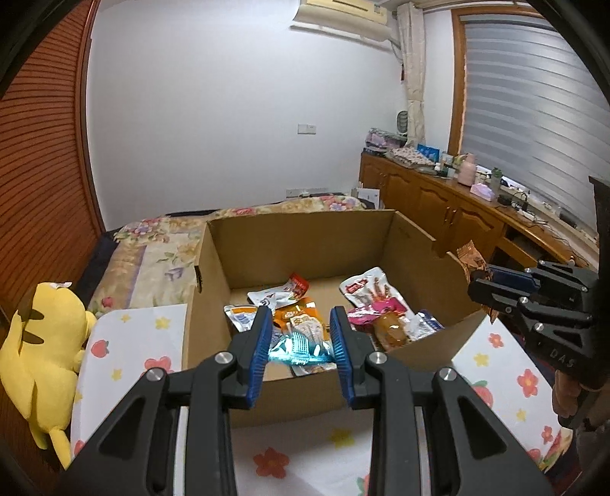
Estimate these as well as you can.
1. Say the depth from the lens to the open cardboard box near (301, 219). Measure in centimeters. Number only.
33.8
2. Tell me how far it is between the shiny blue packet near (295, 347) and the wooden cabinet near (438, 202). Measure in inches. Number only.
63.8
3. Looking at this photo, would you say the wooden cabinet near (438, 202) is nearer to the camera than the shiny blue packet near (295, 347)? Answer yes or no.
No
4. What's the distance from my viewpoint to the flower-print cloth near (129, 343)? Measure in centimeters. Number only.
24.7
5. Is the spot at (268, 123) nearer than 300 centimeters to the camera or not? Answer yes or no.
Yes
